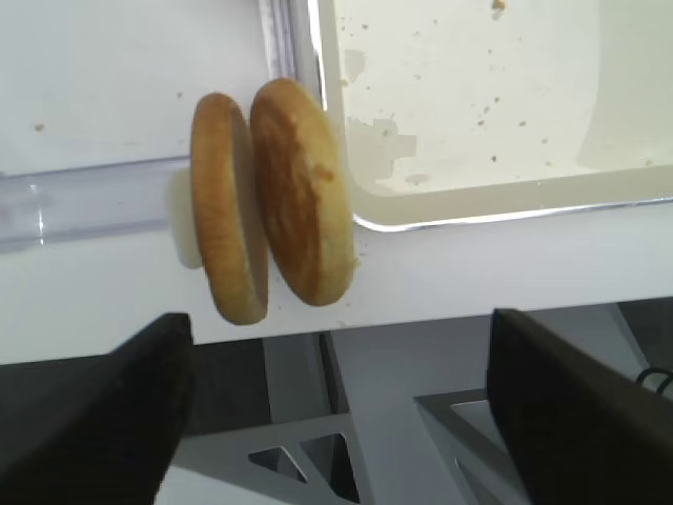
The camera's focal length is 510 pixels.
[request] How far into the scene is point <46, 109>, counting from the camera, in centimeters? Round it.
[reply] 24 centimeters
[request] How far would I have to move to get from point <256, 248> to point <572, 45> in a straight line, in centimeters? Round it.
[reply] 17 centimeters
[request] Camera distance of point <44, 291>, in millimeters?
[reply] 263 millimeters
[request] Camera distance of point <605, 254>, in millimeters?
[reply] 268 millimeters
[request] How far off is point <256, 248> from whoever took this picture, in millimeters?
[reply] 194 millimeters
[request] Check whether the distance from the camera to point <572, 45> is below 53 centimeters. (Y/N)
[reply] Y
